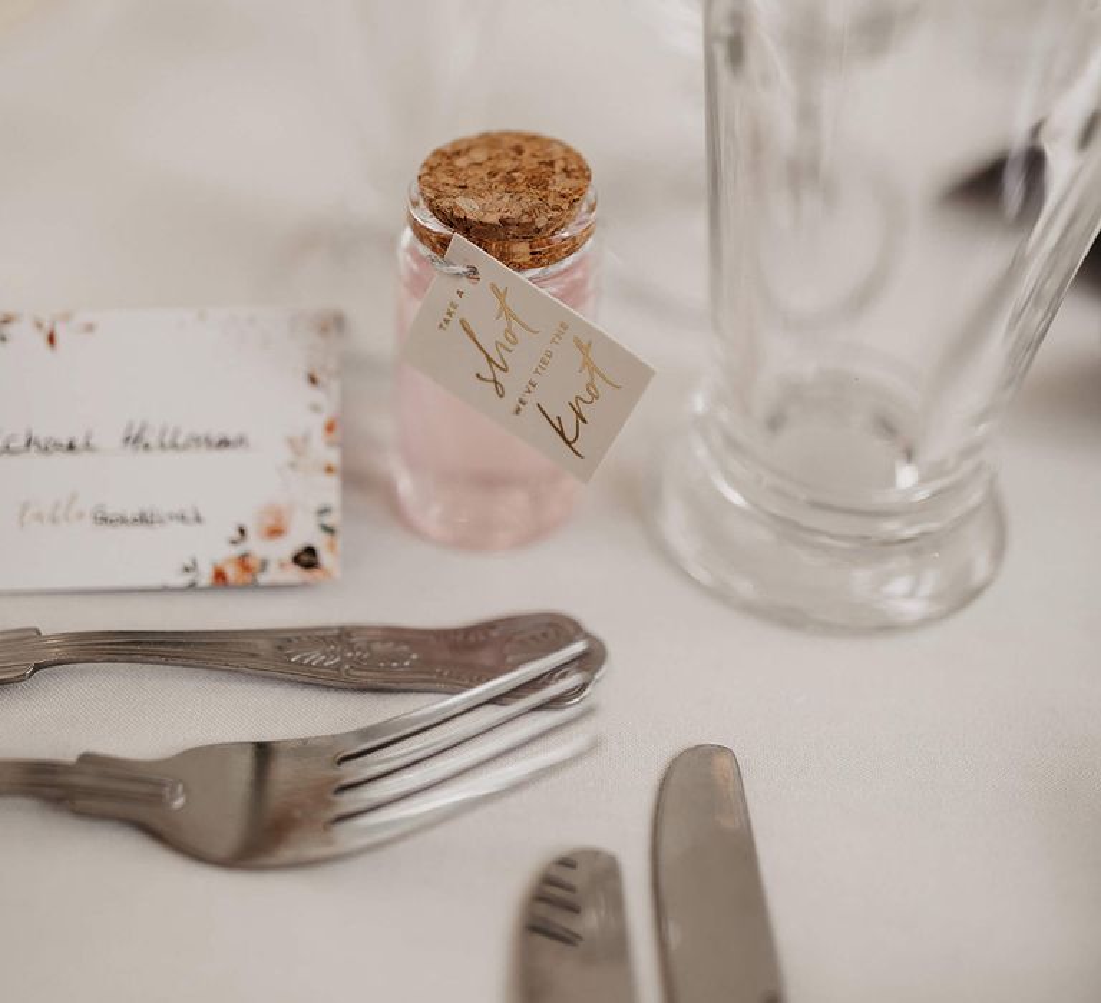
I'm curious how wide the mini glass bottle near (549, 255) is. Answer in mm.
35
I'm curious how wide the paper gift tag near (525, 360) is. Answer in mm.
24
I'm curious how wide the cork stopper near (506, 197) is. Answer in mm.
31
